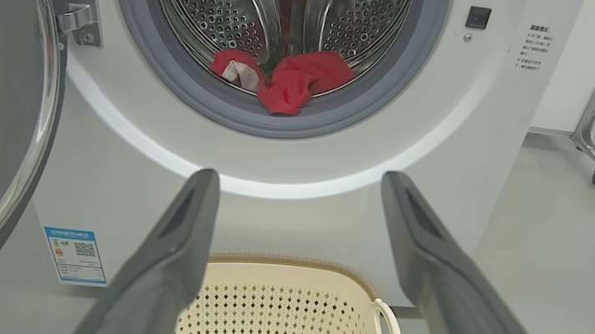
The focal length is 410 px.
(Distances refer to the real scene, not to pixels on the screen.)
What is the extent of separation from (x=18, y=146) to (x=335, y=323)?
435mm

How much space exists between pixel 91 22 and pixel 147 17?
0.182 ft

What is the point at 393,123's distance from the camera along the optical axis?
46.8cm

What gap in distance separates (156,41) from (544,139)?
1276 mm

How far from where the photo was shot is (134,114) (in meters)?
0.468

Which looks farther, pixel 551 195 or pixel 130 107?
pixel 551 195

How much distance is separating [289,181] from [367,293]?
0.543 ft

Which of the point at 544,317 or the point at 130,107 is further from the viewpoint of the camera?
the point at 544,317

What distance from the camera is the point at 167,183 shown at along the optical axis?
0.496 m

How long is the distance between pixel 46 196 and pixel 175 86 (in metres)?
0.227

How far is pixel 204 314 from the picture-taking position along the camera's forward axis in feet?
1.833

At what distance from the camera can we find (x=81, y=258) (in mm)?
572

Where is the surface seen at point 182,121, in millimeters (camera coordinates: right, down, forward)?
(-131, -52, 475)

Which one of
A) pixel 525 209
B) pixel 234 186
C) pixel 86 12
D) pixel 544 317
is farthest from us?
pixel 525 209

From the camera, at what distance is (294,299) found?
0.559 meters

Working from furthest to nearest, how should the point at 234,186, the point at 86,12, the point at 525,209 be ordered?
the point at 525,209 > the point at 234,186 > the point at 86,12

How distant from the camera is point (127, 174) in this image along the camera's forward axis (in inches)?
19.29

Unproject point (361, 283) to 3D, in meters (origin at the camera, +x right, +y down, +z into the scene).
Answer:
(0.081, 0.145, 0.512)

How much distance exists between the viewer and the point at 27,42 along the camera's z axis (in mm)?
268

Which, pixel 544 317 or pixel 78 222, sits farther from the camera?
pixel 544 317

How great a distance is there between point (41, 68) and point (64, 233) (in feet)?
1.128

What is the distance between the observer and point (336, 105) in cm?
46.7

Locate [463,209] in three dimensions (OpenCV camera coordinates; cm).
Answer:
(21.2, 5.5, 51.7)
